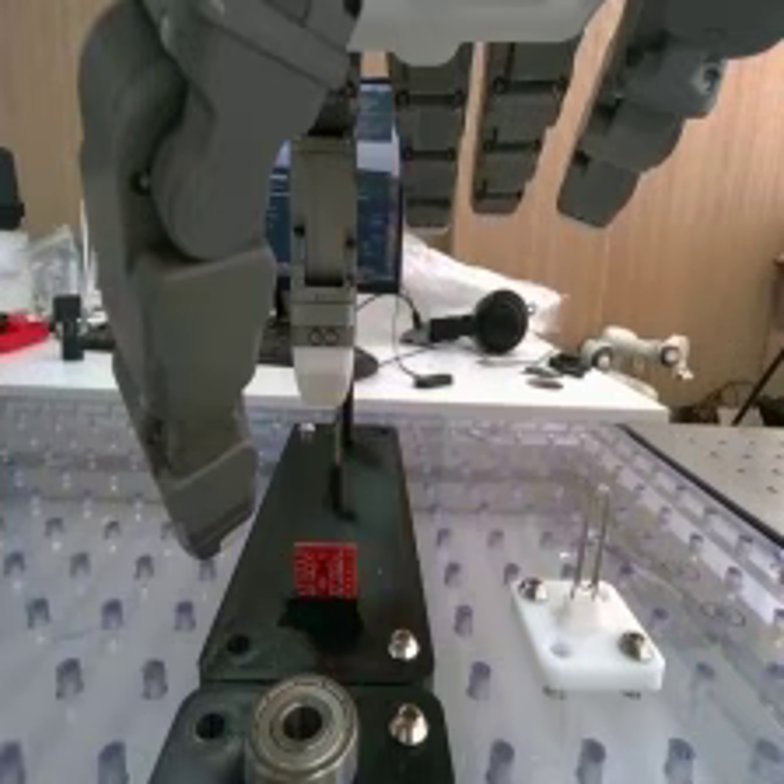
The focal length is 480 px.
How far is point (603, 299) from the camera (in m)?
2.682
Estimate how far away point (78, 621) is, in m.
0.161
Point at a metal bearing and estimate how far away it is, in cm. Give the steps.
Position in the image: (306, 729)
Edge pixels: (250, 729), (358, 729)
Size in pixels = 358 − 250 = 108 px
Real size ≈ 2.2 cm
Depth = focal length × real size / size in pixels = 480 × 2.2 / 108 = 9.8 cm
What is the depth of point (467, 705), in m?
0.140
